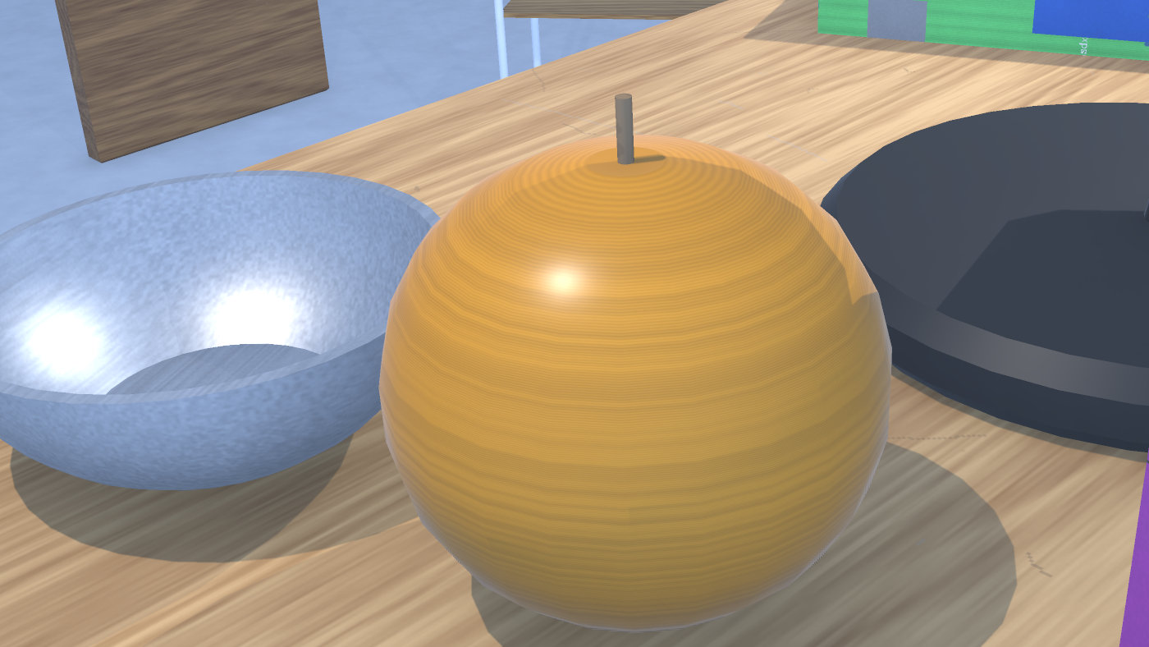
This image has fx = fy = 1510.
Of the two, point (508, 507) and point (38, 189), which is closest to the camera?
point (508, 507)
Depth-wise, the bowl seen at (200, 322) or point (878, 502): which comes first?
point (878, 502)
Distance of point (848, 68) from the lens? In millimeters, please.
484
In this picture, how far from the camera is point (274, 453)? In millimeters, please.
267
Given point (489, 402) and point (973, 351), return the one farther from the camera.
point (973, 351)
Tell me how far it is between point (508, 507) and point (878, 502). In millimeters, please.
89
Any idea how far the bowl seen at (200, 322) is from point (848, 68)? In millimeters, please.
241
